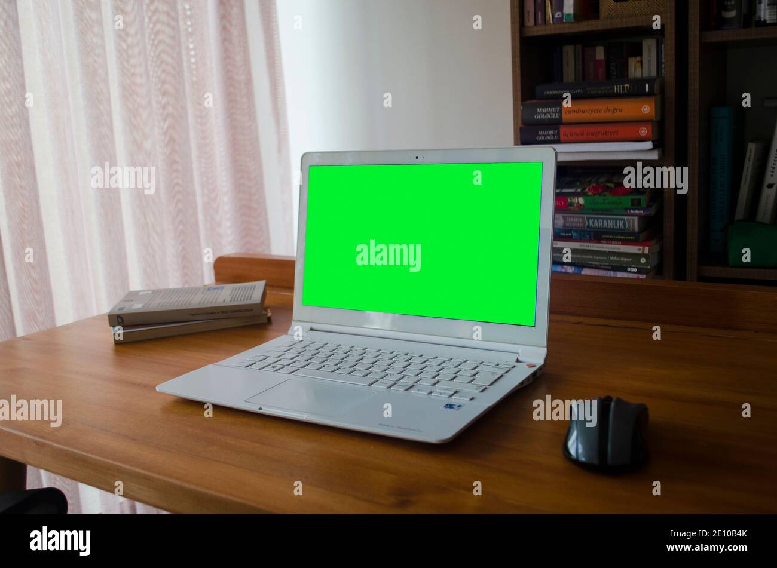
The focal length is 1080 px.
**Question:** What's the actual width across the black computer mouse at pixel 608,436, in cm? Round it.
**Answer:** Somewhere near 7 cm.

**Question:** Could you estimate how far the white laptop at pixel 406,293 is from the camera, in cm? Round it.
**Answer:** Around 113 cm.

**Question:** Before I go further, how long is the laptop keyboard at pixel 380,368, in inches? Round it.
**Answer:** 11 in, roughly.

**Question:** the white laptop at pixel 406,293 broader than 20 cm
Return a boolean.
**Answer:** true

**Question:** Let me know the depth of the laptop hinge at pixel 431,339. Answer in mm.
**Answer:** Depth: 1109 mm.

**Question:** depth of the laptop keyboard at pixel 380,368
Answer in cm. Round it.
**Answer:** Close to 105 cm.

